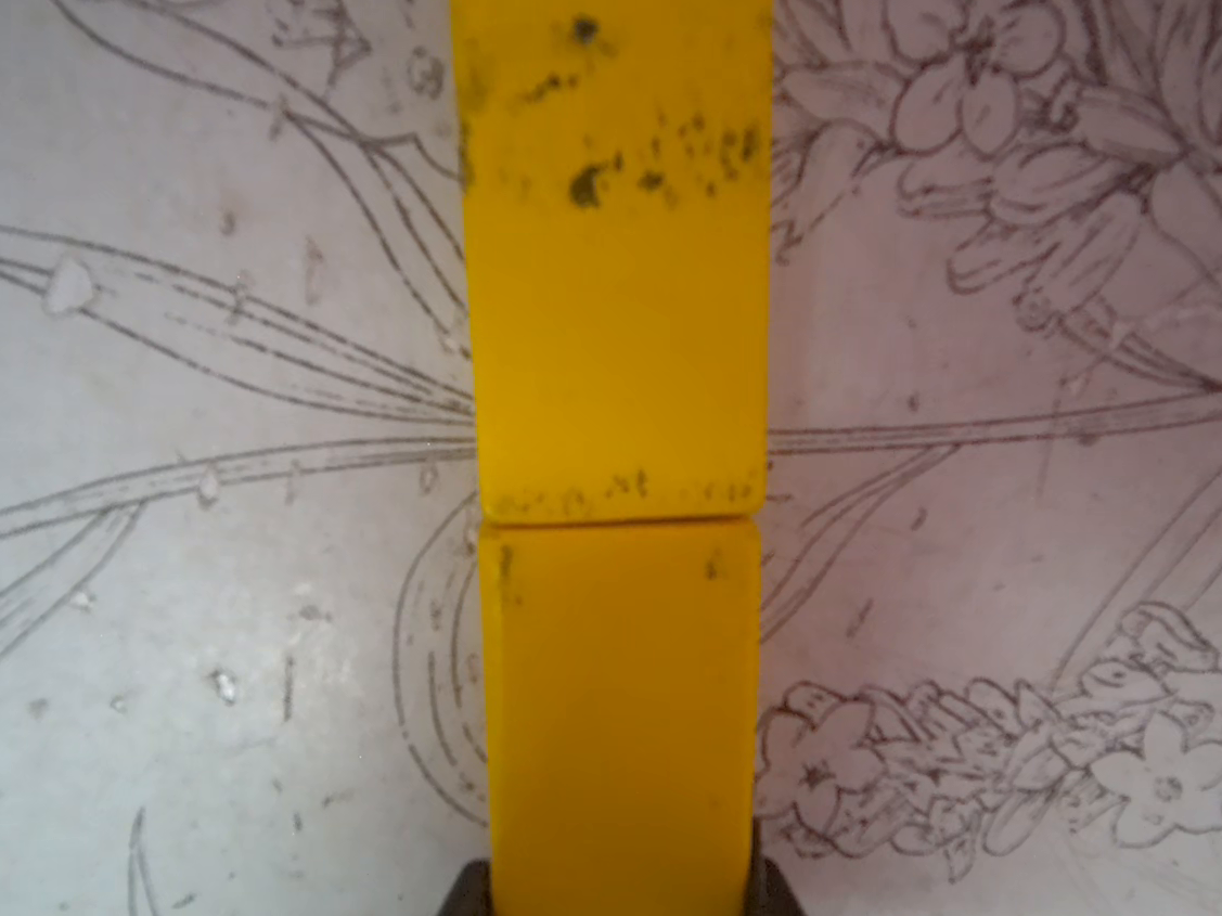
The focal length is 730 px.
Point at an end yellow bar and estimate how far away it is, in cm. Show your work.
Position in the image: (621, 697)
Endpoints: (491, 836), (750, 836)
Size in the image = 750 - 491 = 259 px
True size ≈ 2.9 cm
Distance from the camera = focal length * true size / size in the image = 730 * 2.9 / 259 = 8.2 cm
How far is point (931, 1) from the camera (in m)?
0.08
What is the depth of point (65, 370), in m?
0.08
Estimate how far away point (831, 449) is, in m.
0.09
